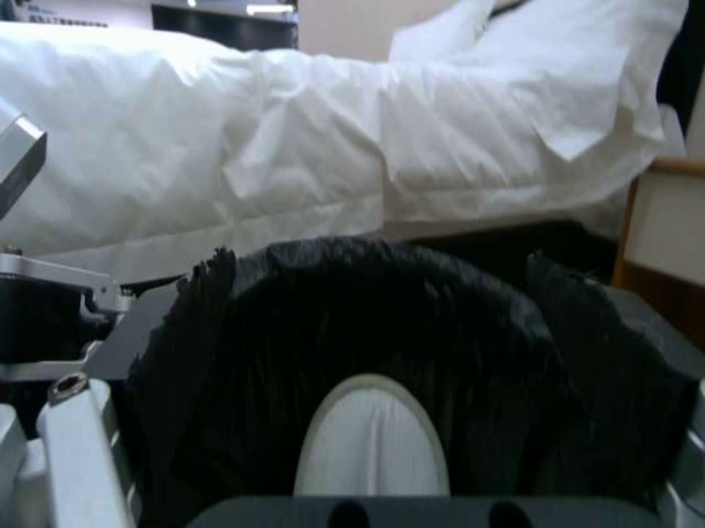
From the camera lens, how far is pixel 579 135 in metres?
0.599

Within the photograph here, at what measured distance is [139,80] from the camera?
411mm

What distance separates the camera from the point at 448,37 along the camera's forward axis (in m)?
1.366

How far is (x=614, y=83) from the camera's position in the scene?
1.888 feet

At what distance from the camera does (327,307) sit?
237 millimetres

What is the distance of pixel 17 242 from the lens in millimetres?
384

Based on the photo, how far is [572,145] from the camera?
1.957 ft

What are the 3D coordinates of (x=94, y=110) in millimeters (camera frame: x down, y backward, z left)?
(-130, -394, 286)

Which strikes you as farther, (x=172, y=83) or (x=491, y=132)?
(x=491, y=132)

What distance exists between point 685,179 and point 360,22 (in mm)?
2158

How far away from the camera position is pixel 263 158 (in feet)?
1.519

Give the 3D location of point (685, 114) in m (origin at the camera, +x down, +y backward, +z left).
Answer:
(-0.289, -0.898, -0.846)

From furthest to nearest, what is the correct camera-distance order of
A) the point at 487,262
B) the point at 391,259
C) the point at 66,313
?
the point at 487,262 → the point at 391,259 → the point at 66,313

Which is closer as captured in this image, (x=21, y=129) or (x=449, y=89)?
(x=21, y=129)

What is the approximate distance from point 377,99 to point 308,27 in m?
3.170

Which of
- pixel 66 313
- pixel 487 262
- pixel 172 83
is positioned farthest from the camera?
pixel 487 262

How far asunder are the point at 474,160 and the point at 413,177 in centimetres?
12.1

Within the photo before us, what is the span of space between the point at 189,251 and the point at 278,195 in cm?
12.3

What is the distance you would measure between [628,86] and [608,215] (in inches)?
9.80

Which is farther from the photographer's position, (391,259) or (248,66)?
(248,66)

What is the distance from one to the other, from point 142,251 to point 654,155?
0.842 meters

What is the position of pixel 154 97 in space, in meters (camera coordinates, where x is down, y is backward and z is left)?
(-0.148, -0.414, 0.230)

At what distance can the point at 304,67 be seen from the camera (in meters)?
0.492
